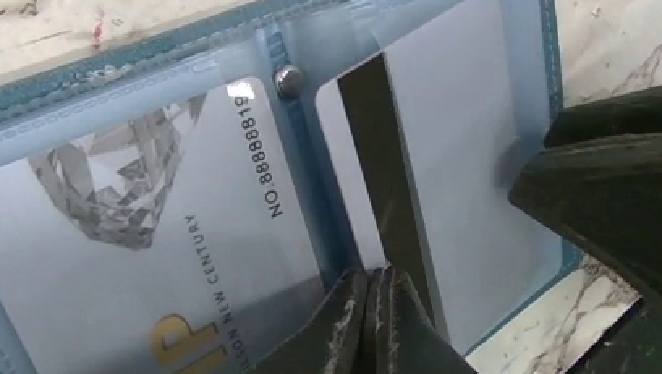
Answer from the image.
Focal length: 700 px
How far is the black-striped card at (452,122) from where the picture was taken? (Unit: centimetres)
~15.6 centimeters
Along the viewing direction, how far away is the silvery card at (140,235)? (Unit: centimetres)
~12.6 centimeters
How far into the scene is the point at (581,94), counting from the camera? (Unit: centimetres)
~20.1 centimeters
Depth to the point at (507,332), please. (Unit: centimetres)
~20.0 centimeters
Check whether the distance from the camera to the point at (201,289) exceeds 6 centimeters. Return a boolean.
True
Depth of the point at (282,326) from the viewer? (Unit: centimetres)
~14.5 centimeters
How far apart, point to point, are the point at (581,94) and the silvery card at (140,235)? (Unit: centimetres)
~13.5 centimeters
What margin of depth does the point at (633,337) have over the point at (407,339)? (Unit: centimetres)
~13.9 centimeters
